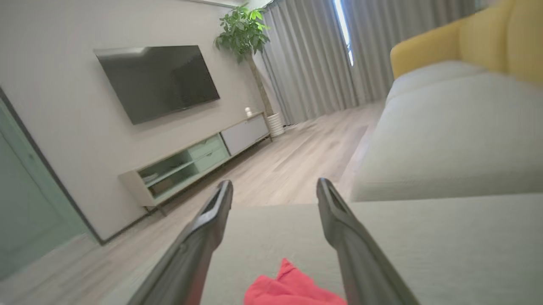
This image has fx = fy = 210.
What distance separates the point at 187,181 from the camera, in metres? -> 2.087 metres
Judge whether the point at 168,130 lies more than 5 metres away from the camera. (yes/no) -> no
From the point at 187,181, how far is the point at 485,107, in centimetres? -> 212.6 centimetres
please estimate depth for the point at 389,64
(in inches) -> 114.4 inches
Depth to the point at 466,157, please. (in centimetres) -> 42.3 centimetres
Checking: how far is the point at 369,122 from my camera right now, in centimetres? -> 217.9 centimetres
